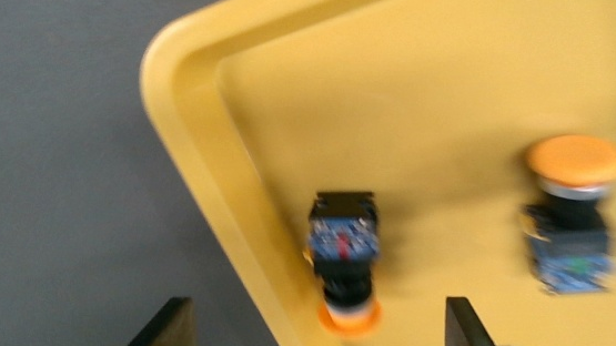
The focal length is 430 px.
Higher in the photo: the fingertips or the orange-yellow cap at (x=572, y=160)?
the orange-yellow cap at (x=572, y=160)
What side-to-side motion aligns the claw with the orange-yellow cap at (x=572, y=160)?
right by 12.0 centimeters
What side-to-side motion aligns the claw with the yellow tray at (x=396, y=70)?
right by 4.0 centimeters
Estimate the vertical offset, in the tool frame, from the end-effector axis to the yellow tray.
up by 9.8 centimeters
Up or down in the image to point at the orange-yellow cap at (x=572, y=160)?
up
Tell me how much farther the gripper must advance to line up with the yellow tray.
about 5.9 centimeters
